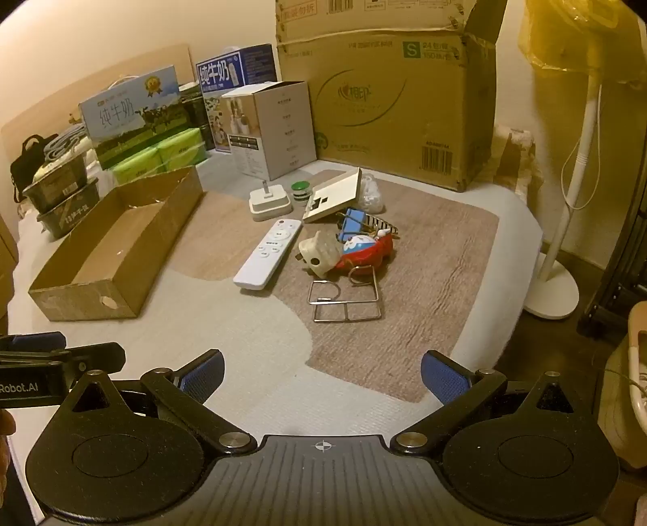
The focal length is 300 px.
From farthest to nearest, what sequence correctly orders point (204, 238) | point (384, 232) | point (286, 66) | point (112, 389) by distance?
point (286, 66) > point (204, 238) > point (384, 232) > point (112, 389)

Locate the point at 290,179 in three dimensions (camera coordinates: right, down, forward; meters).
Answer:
(-0.063, -0.194, 0.559)

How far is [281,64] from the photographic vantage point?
0.518 metres

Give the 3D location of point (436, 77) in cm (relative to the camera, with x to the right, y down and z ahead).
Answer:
(17.1, -30.3, 35.6)

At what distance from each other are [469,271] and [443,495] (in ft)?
1.062

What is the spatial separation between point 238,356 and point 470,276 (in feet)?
0.863

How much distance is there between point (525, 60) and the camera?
0.596m

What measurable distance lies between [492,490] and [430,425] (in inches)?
0.96

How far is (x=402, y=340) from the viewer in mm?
266

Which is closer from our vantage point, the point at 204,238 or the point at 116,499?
the point at 116,499

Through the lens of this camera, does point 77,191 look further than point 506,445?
Yes

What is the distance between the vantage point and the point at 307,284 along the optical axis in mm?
341

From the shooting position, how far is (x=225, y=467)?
0.048 metres

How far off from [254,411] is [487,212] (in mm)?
413

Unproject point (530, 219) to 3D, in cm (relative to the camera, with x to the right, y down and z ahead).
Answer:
(36.3, -10.5, 43.1)

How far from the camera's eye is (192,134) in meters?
0.673

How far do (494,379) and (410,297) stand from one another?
0.232 metres

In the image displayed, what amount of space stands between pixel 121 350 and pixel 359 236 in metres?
0.252

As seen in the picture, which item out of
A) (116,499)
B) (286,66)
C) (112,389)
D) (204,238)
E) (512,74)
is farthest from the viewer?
(512,74)

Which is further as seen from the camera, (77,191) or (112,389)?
(77,191)

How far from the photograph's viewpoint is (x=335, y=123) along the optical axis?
537mm

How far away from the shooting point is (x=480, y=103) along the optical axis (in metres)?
0.407

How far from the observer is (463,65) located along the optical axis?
0.319 metres
